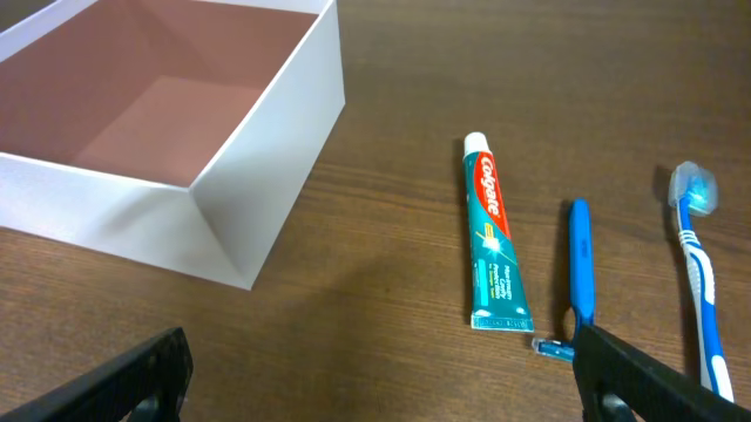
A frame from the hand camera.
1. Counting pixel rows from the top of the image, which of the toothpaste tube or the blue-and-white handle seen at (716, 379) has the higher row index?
the blue-and-white handle
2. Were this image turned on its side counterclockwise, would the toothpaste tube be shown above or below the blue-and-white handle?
below
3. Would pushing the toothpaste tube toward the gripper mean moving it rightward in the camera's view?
no
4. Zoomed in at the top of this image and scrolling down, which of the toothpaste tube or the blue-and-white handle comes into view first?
the toothpaste tube
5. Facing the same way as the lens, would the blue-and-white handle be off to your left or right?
right
